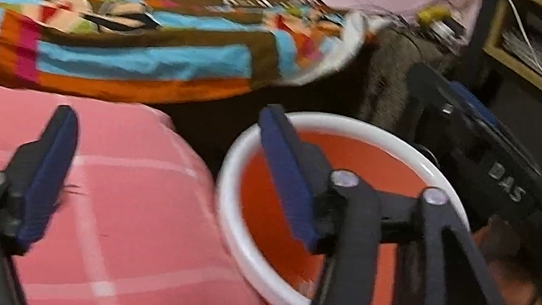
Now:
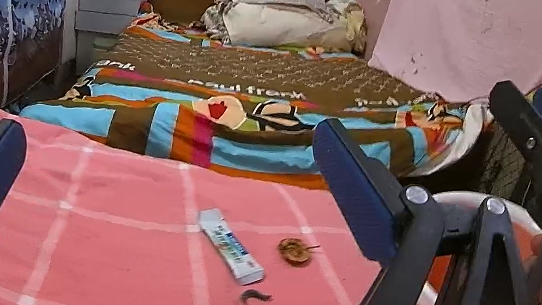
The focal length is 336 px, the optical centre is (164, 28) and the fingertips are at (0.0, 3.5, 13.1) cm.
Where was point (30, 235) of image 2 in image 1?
out of view
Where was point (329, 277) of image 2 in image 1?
[83, 231]
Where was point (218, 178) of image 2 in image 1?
out of view
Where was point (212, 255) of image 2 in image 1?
out of view
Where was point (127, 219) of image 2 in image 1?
out of view
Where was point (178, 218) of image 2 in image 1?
out of view
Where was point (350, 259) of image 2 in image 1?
[126, 207]
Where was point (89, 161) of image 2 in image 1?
out of view
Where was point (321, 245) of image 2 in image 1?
[86, 183]
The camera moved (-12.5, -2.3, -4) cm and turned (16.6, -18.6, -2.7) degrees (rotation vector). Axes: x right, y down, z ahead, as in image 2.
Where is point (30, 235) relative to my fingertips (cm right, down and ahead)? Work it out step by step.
Same point in image 1: out of view, so can't triangulate
Depth ≈ 19.5 cm
Right of the camera ≈ -9.7 cm
Down from the camera ≈ 15.0 cm
Offset = (right, down, depth) - fingertips = (-9.7, 15.0, 19.5) - (0.0, 3.5, 13.1) = (-9.7, 11.5, 6.4) cm
If I closed now, would that point be between the fingertips? no
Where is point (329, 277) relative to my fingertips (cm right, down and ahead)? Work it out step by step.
Same point in image 1: (83, 231)
Lens distortion: too large to triangulate
Depth ≈ 17.4 cm
Right of the camera ≈ 12.2 cm
Down from the camera ≈ 18.4 cm
Offset = (right, down, depth) - fingertips = (12.2, 18.4, 17.4) - (0.0, 3.5, 13.1) = (12.2, 14.9, 4.3) cm
If I closed now, would that point be between the fingertips? no
